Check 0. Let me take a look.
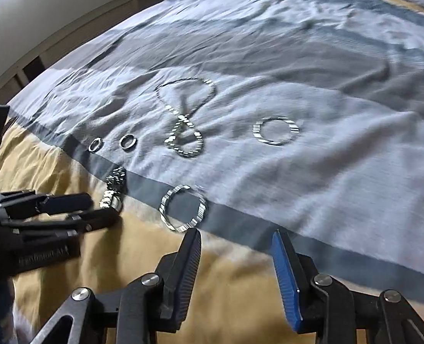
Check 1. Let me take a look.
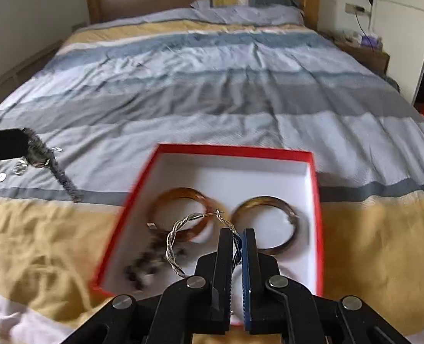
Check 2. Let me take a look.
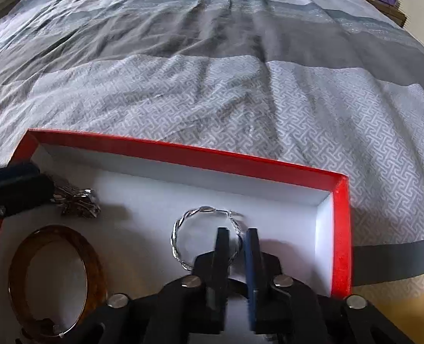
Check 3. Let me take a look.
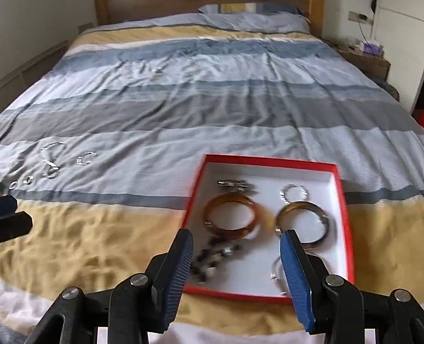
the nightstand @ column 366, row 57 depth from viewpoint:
128 centimeters
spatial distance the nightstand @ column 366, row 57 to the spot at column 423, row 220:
157 centimeters
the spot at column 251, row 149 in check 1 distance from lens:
29 centimeters
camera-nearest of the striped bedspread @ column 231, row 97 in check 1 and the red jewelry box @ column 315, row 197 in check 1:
the red jewelry box
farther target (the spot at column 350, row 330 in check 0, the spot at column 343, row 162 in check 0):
the spot at column 343, row 162 in check 0
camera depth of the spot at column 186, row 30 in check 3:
125 centimeters
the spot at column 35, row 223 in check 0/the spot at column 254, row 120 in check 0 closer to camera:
the spot at column 35, row 223 in check 0
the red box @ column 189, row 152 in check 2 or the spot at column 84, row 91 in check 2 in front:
the red box @ column 189, row 152 in check 2
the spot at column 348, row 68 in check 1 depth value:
58 centimeters
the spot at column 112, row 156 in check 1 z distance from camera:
37 centimeters
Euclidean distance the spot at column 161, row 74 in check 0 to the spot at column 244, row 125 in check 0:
19 centimeters
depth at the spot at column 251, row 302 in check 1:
7 centimeters
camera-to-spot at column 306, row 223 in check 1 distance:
24 centimeters
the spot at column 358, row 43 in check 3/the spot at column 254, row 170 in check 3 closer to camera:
the spot at column 254, row 170 in check 3
